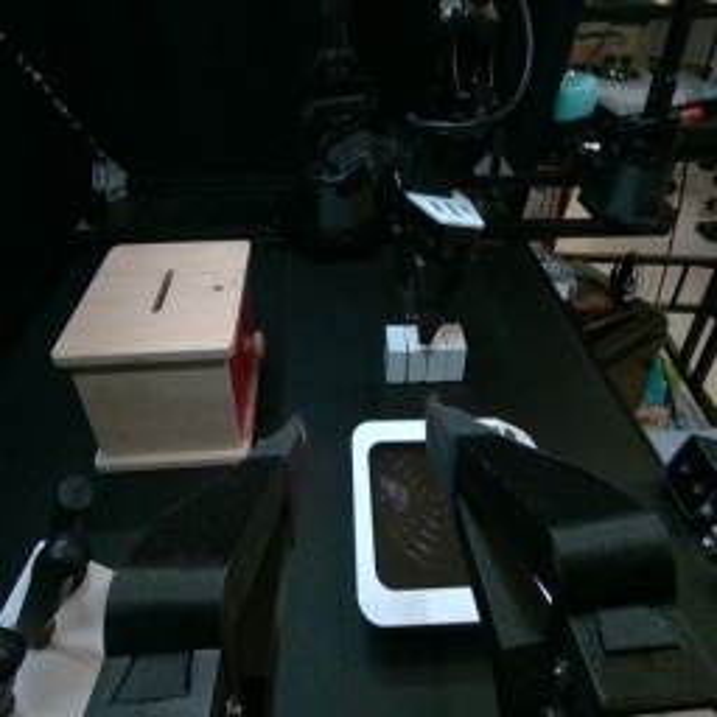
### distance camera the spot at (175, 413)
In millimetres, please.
408 millimetres

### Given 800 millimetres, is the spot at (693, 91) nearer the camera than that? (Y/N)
N

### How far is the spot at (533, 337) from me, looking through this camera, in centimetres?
58.4 centimetres

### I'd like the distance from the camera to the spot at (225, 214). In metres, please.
0.781 metres

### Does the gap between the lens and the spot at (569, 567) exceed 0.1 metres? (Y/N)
N

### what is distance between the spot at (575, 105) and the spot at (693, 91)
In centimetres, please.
43.7 centimetres

